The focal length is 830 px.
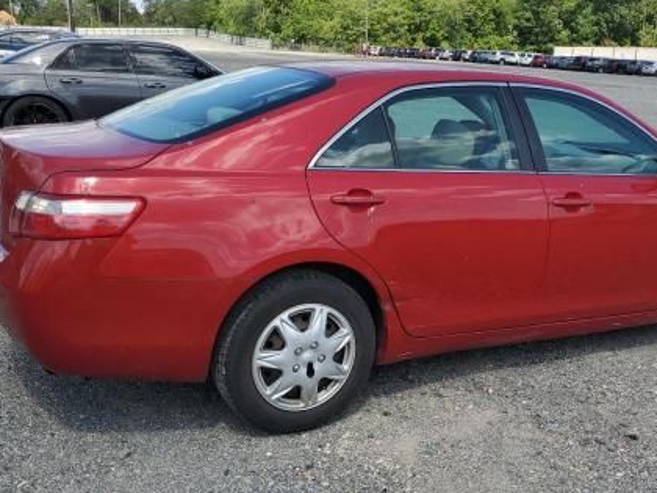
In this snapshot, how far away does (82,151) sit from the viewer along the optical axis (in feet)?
11.4

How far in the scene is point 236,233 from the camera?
332 centimetres

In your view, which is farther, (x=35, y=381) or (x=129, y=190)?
(x=35, y=381)

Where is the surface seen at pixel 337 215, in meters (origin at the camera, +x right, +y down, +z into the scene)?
(0.04, -0.13, 3.51)

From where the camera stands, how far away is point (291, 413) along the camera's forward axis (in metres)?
3.60

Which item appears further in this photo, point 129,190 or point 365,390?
point 365,390

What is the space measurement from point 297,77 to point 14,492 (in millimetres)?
2170

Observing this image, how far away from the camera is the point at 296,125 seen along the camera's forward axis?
3575 millimetres

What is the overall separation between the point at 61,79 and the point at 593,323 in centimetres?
883

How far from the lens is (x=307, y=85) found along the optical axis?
3.83 meters

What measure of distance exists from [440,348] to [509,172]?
0.91m

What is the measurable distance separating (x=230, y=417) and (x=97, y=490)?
2.52ft

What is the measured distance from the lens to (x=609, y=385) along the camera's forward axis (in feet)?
13.8

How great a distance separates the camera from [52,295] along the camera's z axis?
320cm

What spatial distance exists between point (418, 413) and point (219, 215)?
1381mm

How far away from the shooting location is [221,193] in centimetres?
333

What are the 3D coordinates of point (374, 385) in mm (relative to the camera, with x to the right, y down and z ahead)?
(236, 711, 4227)

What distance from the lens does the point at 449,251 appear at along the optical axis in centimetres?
376

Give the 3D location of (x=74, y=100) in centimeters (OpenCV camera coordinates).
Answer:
(-330, -189, 1116)

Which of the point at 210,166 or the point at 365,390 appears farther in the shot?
the point at 365,390

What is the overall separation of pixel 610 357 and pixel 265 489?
91.4 inches
